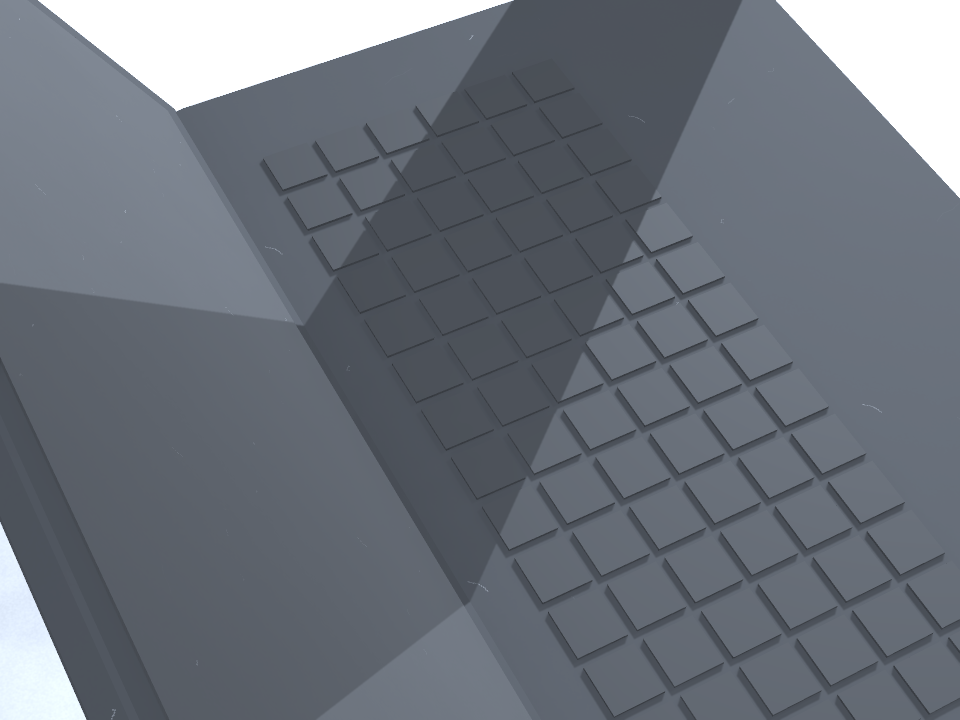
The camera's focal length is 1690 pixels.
In camera coordinates, the laptop located at column 483, row 377 has a depth of 513mm.
The camera's distance to the surface at column 287, row 624 comes out to 334mm.
The z-distance from the camera to the surface at column 855, row 243 is 554mm.
The distance of the laptop located at column 483, row 377 from the surface at column 1, row 652 is about 160mm.
In the real scene, the surface at column 855, row 243 and the surface at column 709, row 260 are separated by 50mm, point to point.
